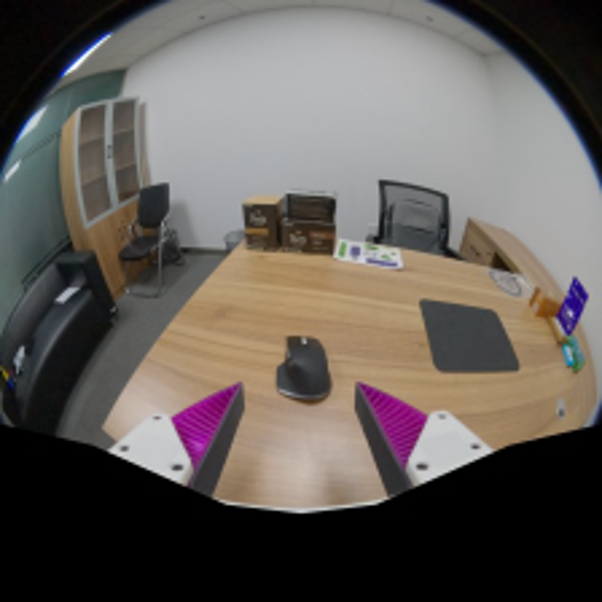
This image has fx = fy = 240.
What's the depth to the surface at [178, 471]? Answer: Roughly 0.06 metres from the viewpoint.
The surface at [141, 356] or the surface at [221, 189]: which one is farther away from the camera? Answer: the surface at [221, 189]
What distance is the surface at [369, 184] from the camera at? Answer: Around 1.56 metres.
From the viewpoint of this shot, is the surface at [442, 178] under 0.7 metres away? Answer yes or no. Answer: No
Report the depth value at the surface at [116, 210]. Answer: 1.42 metres, roughly.
What is the distance between the surface at [442, 178] and the surface at [141, 356], measured point to point? Answer: 2.45 metres or so.
Please determine how far apart the surface at [221, 189] and the surface at [474, 412] are. Answer: Close to 2.14 metres.
